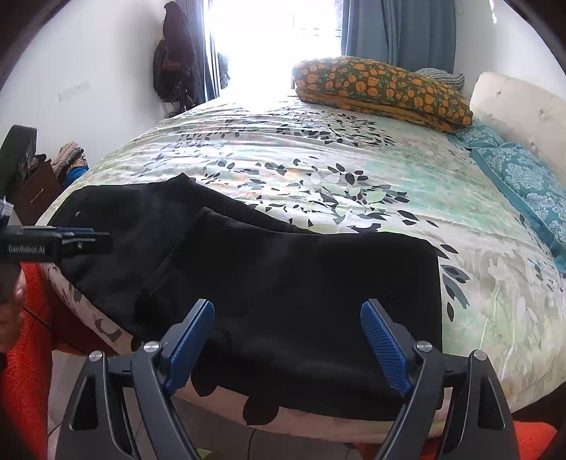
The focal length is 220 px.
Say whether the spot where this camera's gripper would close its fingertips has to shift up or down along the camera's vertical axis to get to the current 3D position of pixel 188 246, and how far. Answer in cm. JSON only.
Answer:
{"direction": "up", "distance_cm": 3.3}

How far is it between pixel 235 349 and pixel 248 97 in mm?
1423

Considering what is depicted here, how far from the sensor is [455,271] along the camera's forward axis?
0.727 feet

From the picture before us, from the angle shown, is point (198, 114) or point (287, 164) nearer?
point (287, 164)

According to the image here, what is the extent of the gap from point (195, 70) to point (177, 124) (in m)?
1.93

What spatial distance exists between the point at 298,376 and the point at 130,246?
0.25 m

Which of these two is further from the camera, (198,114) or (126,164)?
(198,114)

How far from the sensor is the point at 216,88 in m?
2.31

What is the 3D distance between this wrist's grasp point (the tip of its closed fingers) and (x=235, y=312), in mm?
75

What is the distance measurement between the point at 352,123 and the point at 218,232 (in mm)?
766

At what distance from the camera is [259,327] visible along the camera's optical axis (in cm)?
17.6

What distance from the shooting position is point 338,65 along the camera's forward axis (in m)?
0.75

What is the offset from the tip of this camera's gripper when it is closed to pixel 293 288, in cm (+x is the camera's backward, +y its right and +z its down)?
(-7.4, 0.6, 0.7)

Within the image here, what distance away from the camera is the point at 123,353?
0.17m

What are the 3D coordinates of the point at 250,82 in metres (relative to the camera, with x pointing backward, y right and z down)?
(-2.641, -0.535, -2.460)

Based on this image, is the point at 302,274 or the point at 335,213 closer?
the point at 302,274

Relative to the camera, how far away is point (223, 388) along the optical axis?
0.488 feet

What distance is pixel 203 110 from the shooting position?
92.5 centimetres

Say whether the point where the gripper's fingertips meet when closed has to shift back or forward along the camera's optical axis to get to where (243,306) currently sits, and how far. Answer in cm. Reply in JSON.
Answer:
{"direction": "forward", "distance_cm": 5.9}

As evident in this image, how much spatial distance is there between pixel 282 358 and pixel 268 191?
0.26 metres

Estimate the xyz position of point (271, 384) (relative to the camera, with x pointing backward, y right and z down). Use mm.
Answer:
(-144, -11, 110)

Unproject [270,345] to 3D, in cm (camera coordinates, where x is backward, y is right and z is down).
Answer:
(-16.6, -1.3, 8.4)

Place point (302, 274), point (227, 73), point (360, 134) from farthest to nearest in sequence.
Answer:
point (227, 73)
point (360, 134)
point (302, 274)

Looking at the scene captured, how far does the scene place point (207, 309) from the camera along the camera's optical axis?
0.11m

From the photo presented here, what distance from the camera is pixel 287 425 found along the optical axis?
0.14 m

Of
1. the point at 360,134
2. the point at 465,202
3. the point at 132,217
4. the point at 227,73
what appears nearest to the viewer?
the point at 132,217

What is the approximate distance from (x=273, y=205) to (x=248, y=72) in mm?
3423
